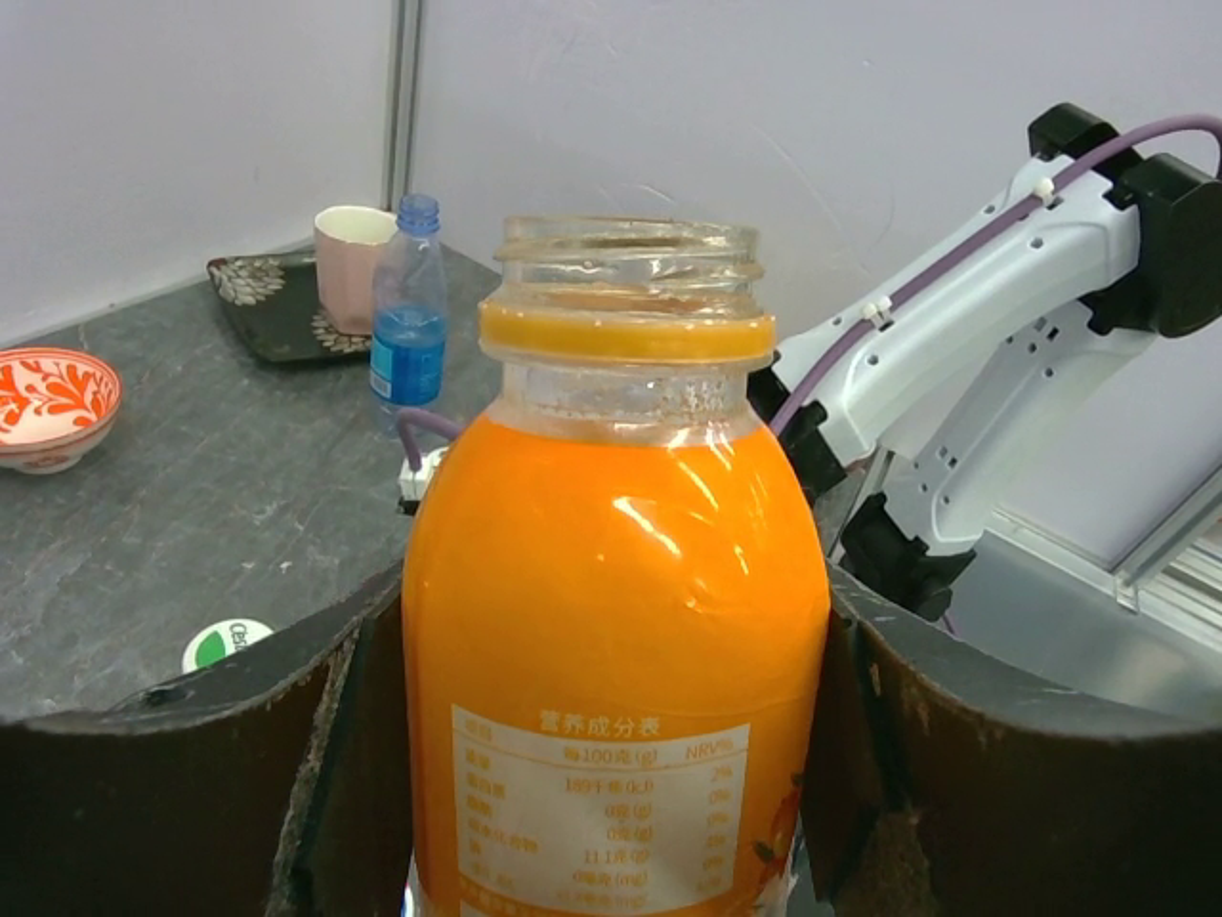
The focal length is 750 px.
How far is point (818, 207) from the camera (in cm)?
79.2
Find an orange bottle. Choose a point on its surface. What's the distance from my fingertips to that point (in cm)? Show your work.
Where the fingertips would meet: pixel (614, 554), depth: about 14.9 cm
Orange bottle: pixel (617, 577), depth: about 8.5 cm
Forward = object depth - fingertip depth = 8.5 - 14.9 = -6.4 cm
Right of the fingertips: about 0.1 cm
Down from the fingertips: about -0.5 cm
Straight-line distance = sqrt(forward^2 + right^2 + down^2) = sqrt((-6.4)^2 + 0.1^2 + (-0.5)^2) = 6.4 cm
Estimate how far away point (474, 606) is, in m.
0.089
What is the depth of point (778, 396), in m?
0.396
